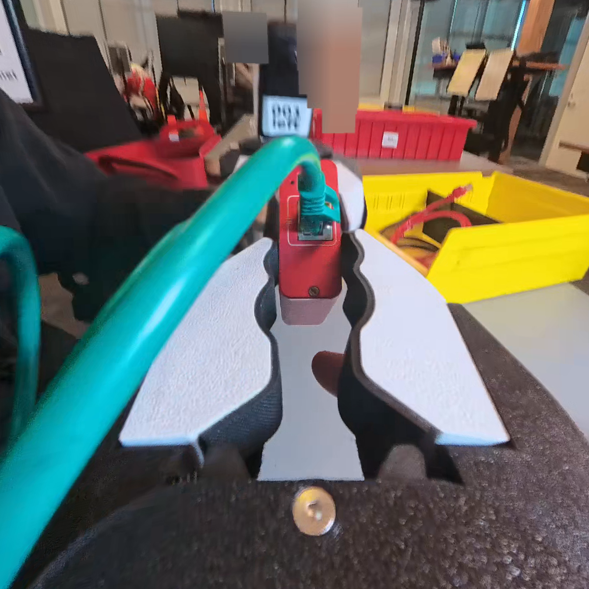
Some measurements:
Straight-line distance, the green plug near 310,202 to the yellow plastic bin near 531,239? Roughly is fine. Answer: That's roughly 0.37 meters.
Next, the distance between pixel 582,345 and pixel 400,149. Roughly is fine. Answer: Looks like 0.69 meters.
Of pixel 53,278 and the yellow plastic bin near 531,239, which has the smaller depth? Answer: the yellow plastic bin near 531,239
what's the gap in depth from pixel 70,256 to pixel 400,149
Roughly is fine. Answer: Something like 0.50 meters.
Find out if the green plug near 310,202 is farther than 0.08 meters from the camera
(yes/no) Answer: yes
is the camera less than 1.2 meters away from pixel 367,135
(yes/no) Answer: yes
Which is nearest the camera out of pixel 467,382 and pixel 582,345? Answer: Pixel 467,382 is closer to the camera.
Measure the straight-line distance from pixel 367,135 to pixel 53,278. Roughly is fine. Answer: ~0.74 meters
